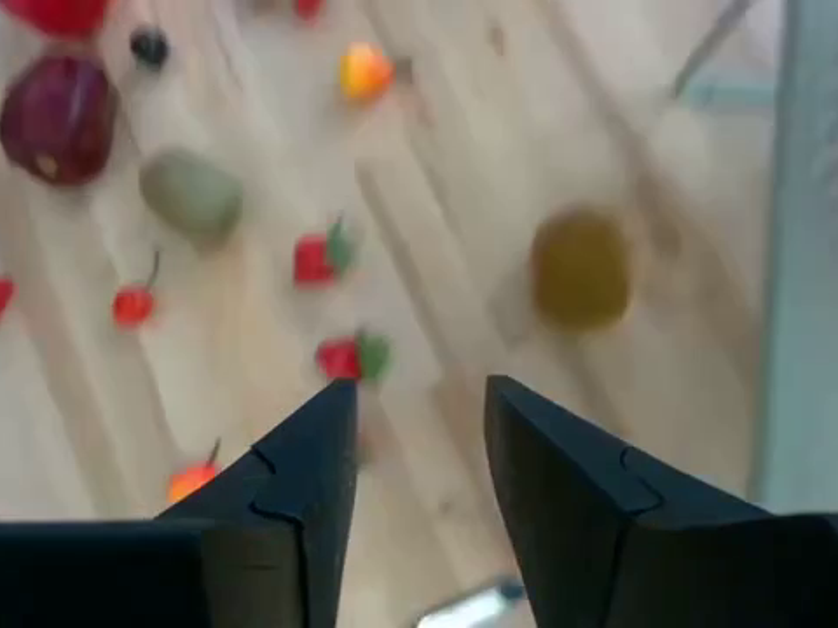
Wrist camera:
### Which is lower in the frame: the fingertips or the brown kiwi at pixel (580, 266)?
The fingertips

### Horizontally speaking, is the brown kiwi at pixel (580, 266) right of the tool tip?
Yes

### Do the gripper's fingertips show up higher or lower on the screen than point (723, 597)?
Higher

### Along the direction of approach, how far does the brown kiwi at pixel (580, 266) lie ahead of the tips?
0.210 m

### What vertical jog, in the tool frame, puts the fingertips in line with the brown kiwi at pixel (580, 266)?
0.032 m down

